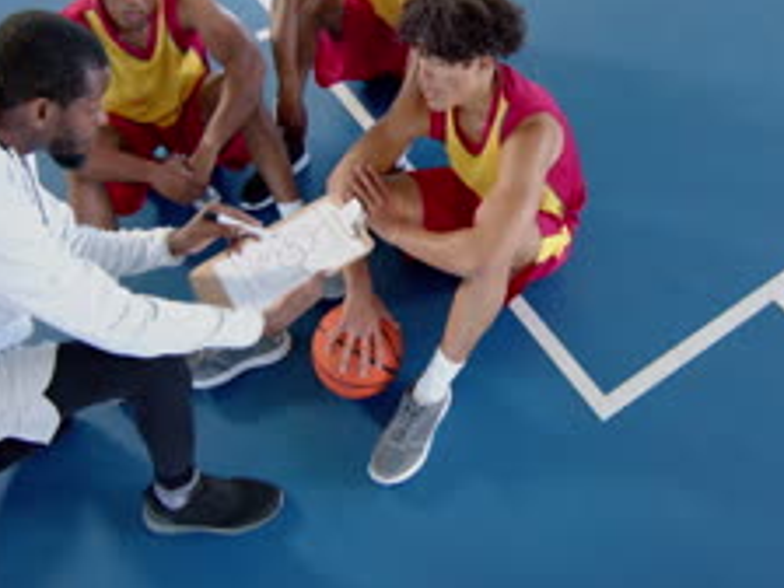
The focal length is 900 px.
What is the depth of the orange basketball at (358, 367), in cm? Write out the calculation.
Edge pixels: (343, 304), (343, 398)
Physical size ≈ 29.0 cm
Size in pixels = 398 - 304 = 94 px
Distance = focal length · physical size / size in pixels = 900 · 29.0 / 94 = 277.7 cm
